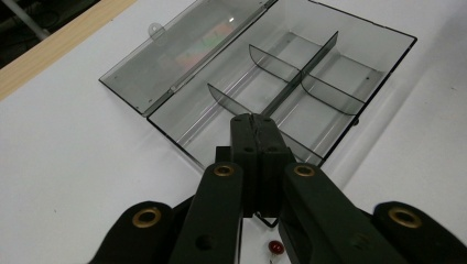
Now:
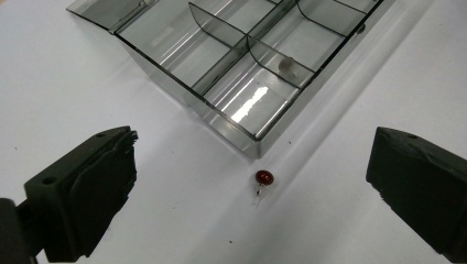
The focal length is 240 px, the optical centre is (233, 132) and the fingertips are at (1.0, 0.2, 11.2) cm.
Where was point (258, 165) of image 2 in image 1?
[271, 234]
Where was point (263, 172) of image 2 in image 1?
[275, 242]
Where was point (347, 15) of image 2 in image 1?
[343, 98]
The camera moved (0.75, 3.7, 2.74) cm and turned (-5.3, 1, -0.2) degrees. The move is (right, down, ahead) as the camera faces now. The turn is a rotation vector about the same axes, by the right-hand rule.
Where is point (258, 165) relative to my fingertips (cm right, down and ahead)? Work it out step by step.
Match in image 1: (271, 234)
Lens distortion: small
With the camera's turn undone = (271, 234) rotated by (5.3, -1, 0.2) degrees = (265, 209)
Disparity in y = 209 - 165 = 44 px
Pixels from centre = 209 - 132 = 77 px
Depth = (focal length * move down - pixels from centre * move ahead) / disparity = (240 * 3.7 - 77 * 2.74) / 44 = (888 - 210.98) / 44 = 677.02 / 44 = 15.4 cm
Right of the camera = (x - centre x) * depth / focal length = (258 - 233) * 15.4 / 240 = 1.6 cm
Down from the camera = (y - centre y) * depth / focal length = (165 - 132) * 15.4 / 240 = 2.1 cm
From the fingertips = (right, down, depth) - fingertips = (1.6, 2.1, 15.4) - (1.0, 0.2, 11.2) = (0.6, 1.9, 4.2) cm
If I closed now, would that point be between the fingertips? no
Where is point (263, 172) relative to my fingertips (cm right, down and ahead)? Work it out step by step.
Match in image 1: (275, 242)
Lens distortion: small
With the camera's turn undone = (275, 242) rotated by (5.3, -1, 0.2) degrees = (269, 216)
Disparity in y = 216 - 172 = 44 px
Pixels from centre = 216 - 132 = 84 px
Depth = (focal length * move down - pixels from centre * move ahead) / disparity = (240 * 3.7 - 84 * 2.74) / 44 = (888 - 230.16) / 44 = 657.84 / 44 = 15.0 cm
Right of the camera = (x - centre x) * depth / focal length = (263 - 233) * 15.0 / 240 = 1.9 cm
Down from the camera = (y - centre y) * depth / focal length = (172 - 132) * 15.0 / 240 = 2.5 cm
From the fingertips = (right, down, depth) - fingertips = (1.9, 2.5, 15.0) - (1.0, 0.2, 11.2) = (0.9, 2.3, 3.8) cm
If I closed now, would that point be between the fingertips? no
